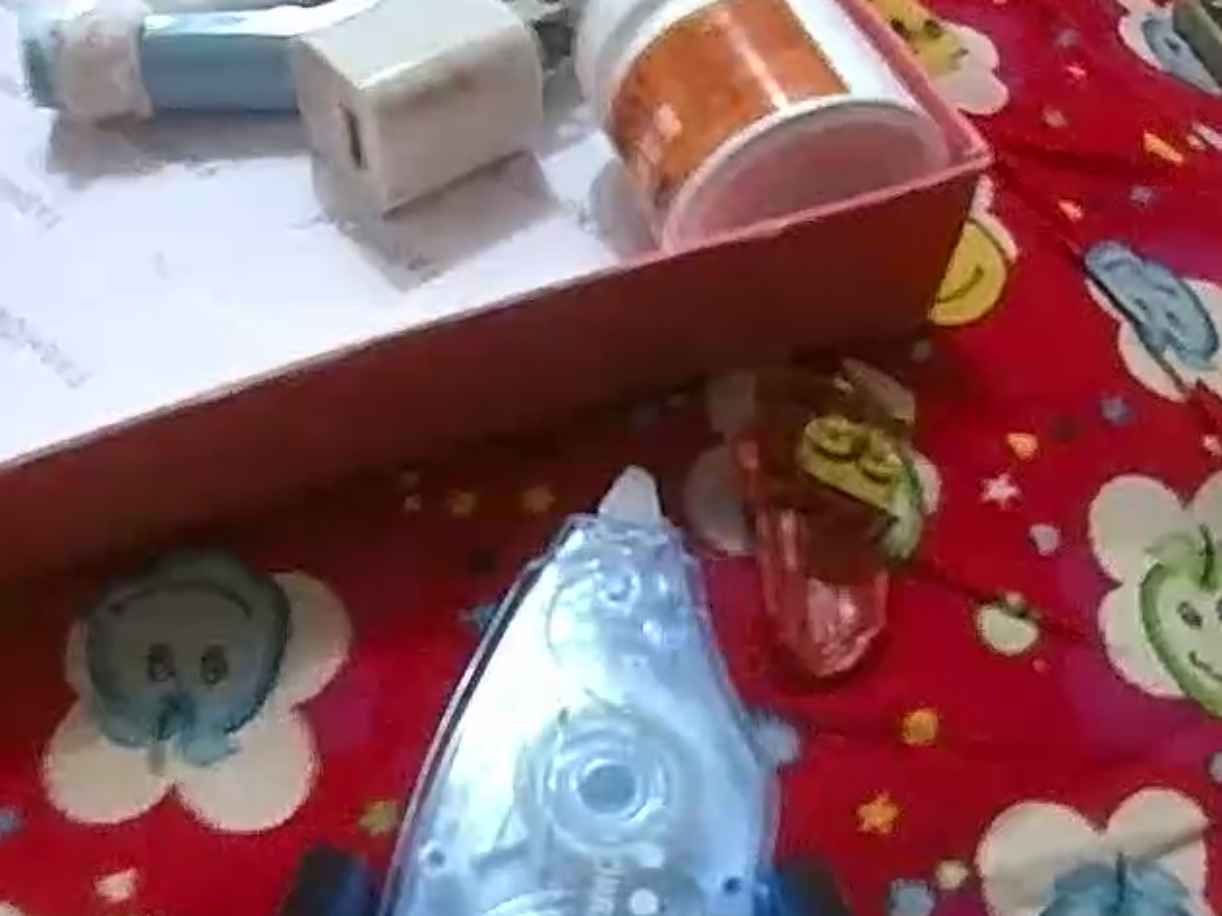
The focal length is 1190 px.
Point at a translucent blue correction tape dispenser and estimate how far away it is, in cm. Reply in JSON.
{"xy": [578, 876], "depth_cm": 11.4}
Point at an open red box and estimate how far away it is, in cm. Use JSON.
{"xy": [231, 407], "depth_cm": 12.3}
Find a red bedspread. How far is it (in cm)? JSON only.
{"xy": [1091, 731], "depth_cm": 13.8}
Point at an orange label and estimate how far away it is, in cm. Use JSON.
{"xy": [746, 82], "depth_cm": 13.6}
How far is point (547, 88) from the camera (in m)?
0.19
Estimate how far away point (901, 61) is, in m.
0.15
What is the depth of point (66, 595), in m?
0.14
